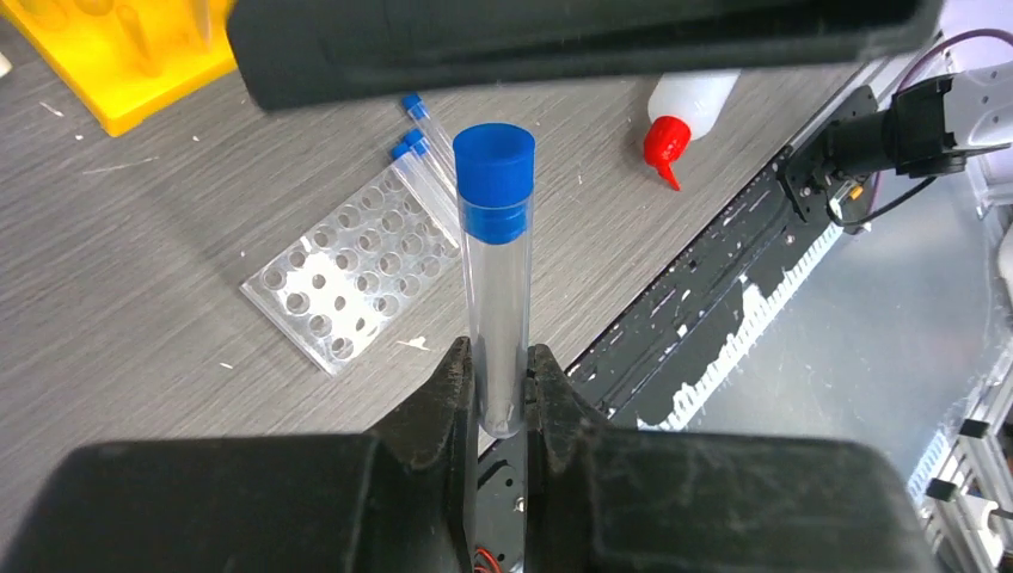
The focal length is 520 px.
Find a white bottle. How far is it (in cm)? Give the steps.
Position in the image: (691, 94)
Edge pixels: (649, 100), (709, 130)
Span in pixels = √((709 - 649)² + (130 - 100)²) = 67 px
Real span ≈ 5.7 cm
Distance from the camera = focal length × real span / span in pixels = 520 × 5.7 / 67 = 44.2 cm
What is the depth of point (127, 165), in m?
0.292
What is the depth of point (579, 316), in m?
0.434
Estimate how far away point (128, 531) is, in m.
0.030
